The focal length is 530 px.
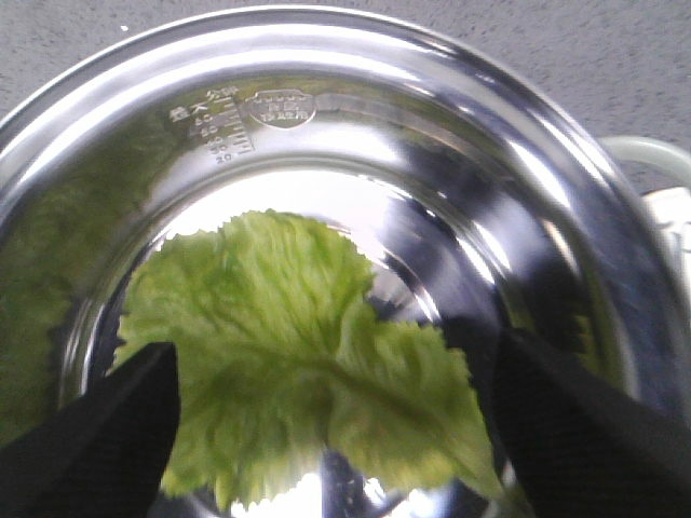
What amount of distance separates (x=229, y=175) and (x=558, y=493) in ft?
0.64

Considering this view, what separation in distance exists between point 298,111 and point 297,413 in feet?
0.40

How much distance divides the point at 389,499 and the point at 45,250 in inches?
6.13

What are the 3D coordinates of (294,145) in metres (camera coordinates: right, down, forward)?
(-0.017, -0.042, 0.243)

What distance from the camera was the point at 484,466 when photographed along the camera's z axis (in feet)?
0.50

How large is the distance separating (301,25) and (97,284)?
140 mm

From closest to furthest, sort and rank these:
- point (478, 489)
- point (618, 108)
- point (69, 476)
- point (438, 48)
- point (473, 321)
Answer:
1. point (69, 476)
2. point (478, 489)
3. point (438, 48)
4. point (473, 321)
5. point (618, 108)

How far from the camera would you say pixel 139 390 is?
0.314 feet

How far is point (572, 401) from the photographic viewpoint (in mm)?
87

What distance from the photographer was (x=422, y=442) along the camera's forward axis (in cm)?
18.1

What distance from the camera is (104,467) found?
0.271 ft

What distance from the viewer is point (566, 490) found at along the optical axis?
89mm

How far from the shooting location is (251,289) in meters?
0.24

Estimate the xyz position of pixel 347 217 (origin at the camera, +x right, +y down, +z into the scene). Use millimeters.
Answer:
(7, -9, 255)

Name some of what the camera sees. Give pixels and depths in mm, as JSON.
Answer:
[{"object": "steel pot", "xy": [432, 120], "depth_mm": 200}]

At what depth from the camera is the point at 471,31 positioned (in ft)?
1.13

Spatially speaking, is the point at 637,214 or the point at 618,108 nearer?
the point at 637,214

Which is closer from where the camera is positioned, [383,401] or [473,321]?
[383,401]
